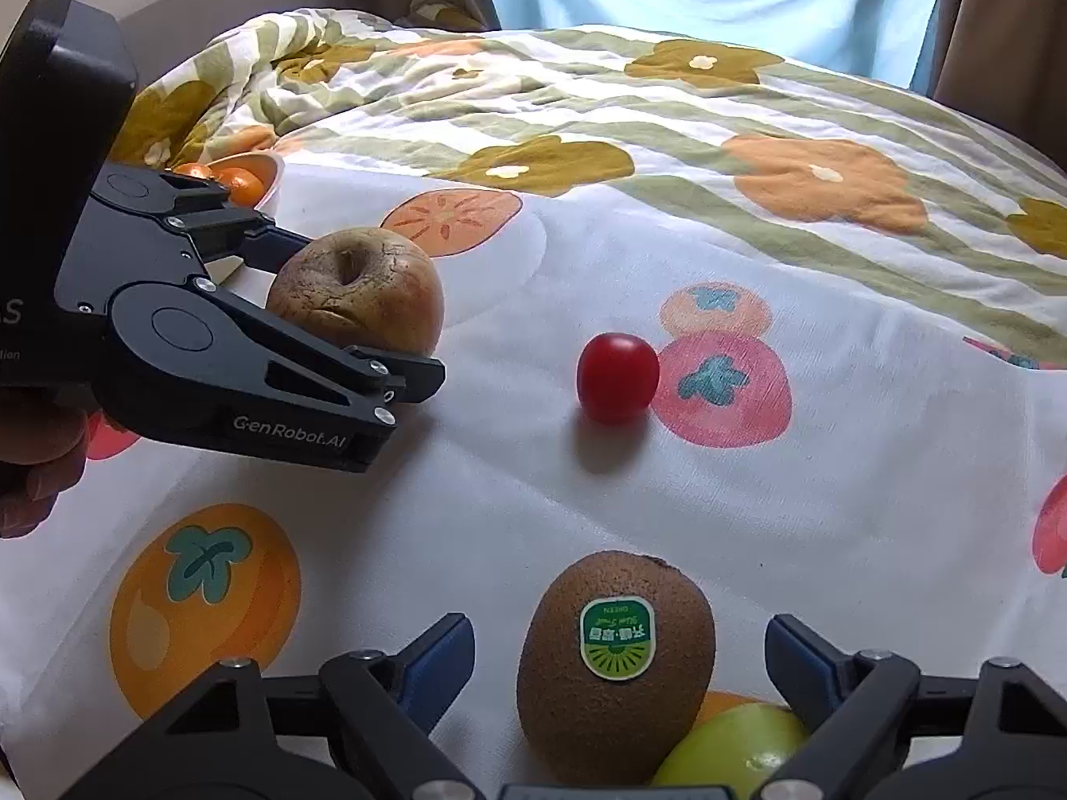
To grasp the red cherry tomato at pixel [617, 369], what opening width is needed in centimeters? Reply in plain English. 3.0 cm
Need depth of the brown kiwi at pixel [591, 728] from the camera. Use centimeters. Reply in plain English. Somewhere near 13.1 cm.
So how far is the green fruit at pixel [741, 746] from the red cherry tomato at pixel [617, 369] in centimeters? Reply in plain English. Roughly 13.5 cm.
